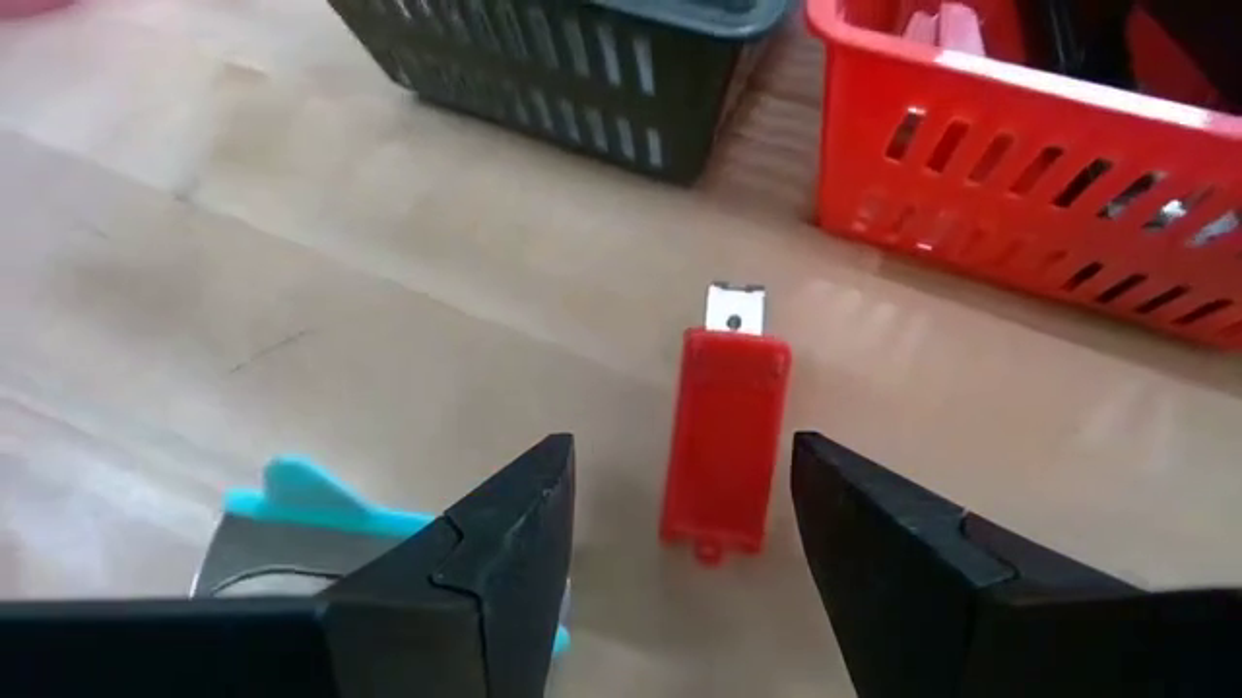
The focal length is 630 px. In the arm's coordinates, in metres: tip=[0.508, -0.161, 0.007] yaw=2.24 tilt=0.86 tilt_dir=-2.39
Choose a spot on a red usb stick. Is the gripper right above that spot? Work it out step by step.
Red usb stick: at (724, 439)
Going straight down, the gripper lands at: (692, 456)
Offset right in the picture ≈ 0.006 m
Offset up in the picture ≈ -0.001 m
Picture right, in the arm's axes = (cos(yaw), sin(yaw)) = (cos(2.24), sin(2.24)) = (-0.620, 0.784)
Picture up, in the arm's axes = (-sin(yaw), cos(yaw)) = (-0.784, -0.620)
Move = offset right × picture right + offset up × picture up = 0.006 × (-0.620, 0.784) + (-0.001) × (-0.784, -0.620) = (-0.003, 0.005) m
New position = tip + move = (0.508, -0.161) + (-0.003, 0.005) = (0.505, -0.156) m
Length of the move = √((-0.003)² + 0.005²) = 0.006 m
Lined up (within 0.02 m)? 0.006 < 0.02, so yes
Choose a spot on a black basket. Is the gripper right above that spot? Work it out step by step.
Black basket: at (563, 88)
Going straight down, the gripper lands at: (692, 456)
Offset right in the picture ≈ -0.023 m
Offset up in the picture ≈ 0.074 m
Picture right, in the arm's axes = (cos(yaw), sin(yaw)) = (cos(2.24), sin(2.24)) = (-0.620, 0.784)
Picture up, in the arm's axes = (-sin(yaw), cos(yaw)) = (-0.784, -0.620)
Move = offset right × picture right + offset up × picture up = -0.023 × (-0.620, 0.784) + 0.074 × (-0.784, -0.620) = (-0.044, -0.064) m
New position = tip + move = (0.508, -0.161) + (-0.044, -0.064) = (0.464, -0.225) m
Length of the move = √((-0.044)² + (-0.064)²) = 0.078 m
Lined up (within 0.02 m)? 0.078 ≥ 0.02, so no
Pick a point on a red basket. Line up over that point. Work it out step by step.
Red basket: at (1048, 146)
Going straight down, the gripper lands at: (692, 456)
Offset right in the picture ≈ 0.057 m
Offset up in the picture ≈ 0.038 m
Picture right, in the arm's axes = (cos(yaw), sin(yaw)) = (cos(2.24), sin(2.24)) = (-0.620, 0.784)
Picture up, in the arm's axes = (-sin(yaw), cos(yaw)) = (-0.784, -0.620)
Move = offset right × picture right + offset up × picture up = 0.057 × (-0.620, 0.784) + 0.038 × (-0.784, -0.620) = (-0.065, 0.021) m
New position = tip + move = (0.508, -0.161) + (-0.065, 0.021) = (0.443, -0.140) m
Length of the move = √((-0.065)² + 0.021²) = 0.068 m
Lined up to begin with (within 0.02 m)? 0.068 ≥ 0.02, so no
